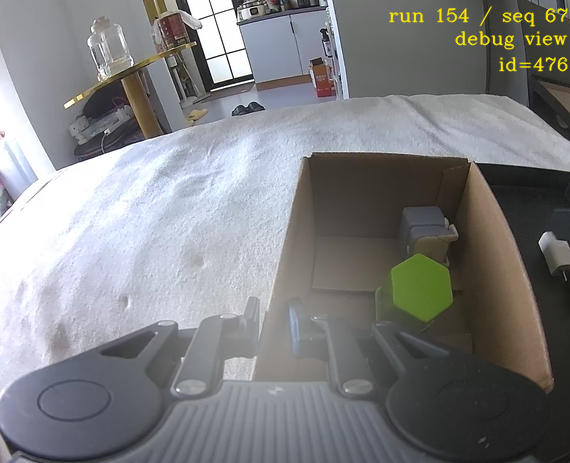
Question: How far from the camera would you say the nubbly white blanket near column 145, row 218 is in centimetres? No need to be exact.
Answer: 39

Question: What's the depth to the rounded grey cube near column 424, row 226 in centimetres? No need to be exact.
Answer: 20

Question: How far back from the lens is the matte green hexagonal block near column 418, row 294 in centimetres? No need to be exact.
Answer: 16

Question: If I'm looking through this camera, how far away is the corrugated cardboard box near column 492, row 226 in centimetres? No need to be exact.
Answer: 15

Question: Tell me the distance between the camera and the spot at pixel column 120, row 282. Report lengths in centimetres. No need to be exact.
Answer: 30

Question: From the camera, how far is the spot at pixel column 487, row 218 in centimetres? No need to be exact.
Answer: 16

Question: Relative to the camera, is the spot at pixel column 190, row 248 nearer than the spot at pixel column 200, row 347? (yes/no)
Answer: no

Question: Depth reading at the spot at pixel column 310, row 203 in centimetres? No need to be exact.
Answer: 23

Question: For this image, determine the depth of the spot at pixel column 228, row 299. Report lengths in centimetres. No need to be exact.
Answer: 24

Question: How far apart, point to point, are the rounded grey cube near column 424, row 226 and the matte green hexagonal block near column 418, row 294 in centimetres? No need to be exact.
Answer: 7

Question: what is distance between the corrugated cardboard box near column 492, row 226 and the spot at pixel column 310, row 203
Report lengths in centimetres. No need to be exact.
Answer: 14

